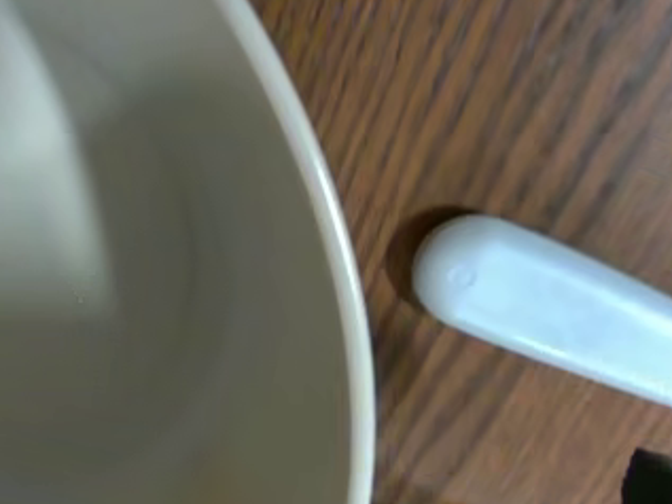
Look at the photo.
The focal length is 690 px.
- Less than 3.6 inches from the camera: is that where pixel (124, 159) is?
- No.
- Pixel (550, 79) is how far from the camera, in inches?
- 4.8 inches.
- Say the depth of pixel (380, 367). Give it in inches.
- 5.6 inches.
